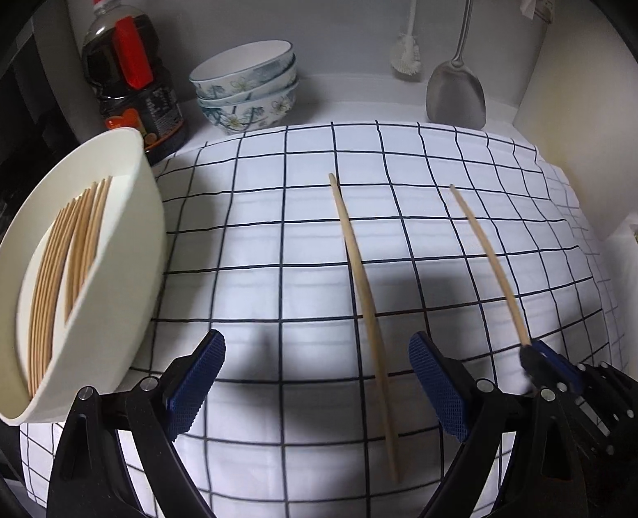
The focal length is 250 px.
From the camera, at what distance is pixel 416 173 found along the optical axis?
8.66 inches

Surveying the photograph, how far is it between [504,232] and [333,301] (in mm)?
172

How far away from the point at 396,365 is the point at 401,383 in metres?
0.011

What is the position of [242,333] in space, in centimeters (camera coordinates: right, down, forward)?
(-4.8, 4.6, 14.9)

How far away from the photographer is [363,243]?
181 millimetres

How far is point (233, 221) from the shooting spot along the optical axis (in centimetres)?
19.4

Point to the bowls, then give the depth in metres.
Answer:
(248, 88), 0.192 metres

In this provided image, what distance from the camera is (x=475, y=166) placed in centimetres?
22.5

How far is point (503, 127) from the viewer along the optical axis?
1.019 ft

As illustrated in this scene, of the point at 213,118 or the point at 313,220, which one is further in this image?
the point at 213,118

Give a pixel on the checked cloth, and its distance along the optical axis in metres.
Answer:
[276, 244], 0.182 metres

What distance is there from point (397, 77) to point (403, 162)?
0.180 m

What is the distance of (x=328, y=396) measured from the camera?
0.424ft

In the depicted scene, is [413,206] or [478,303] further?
[413,206]

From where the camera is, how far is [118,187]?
7.72 inches

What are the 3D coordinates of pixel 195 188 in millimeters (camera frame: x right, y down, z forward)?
(-117, -68, 213)

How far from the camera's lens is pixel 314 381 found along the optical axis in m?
0.134

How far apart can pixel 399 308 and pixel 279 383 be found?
8.8cm

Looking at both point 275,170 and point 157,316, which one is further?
point 275,170

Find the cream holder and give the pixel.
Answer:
(125, 277)
